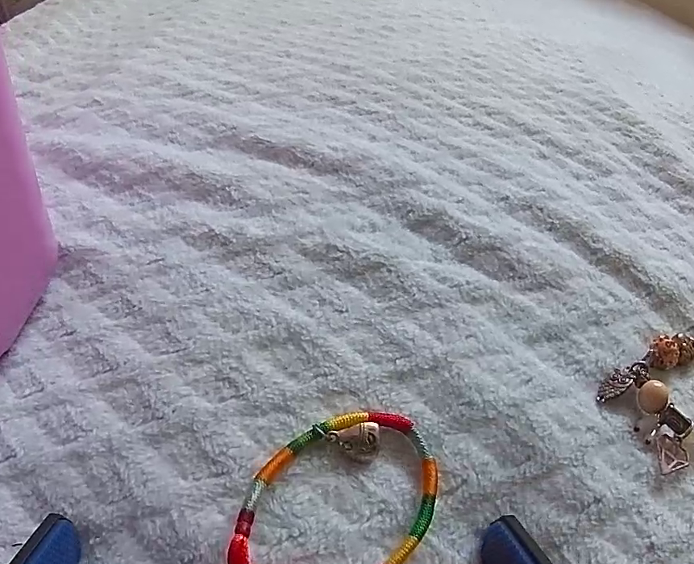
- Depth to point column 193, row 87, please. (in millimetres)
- 242 mm.
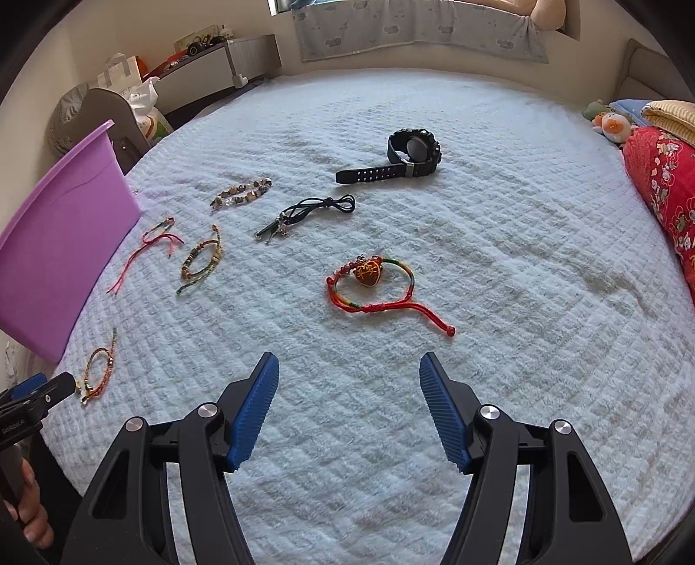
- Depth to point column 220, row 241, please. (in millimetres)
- 257 mm.
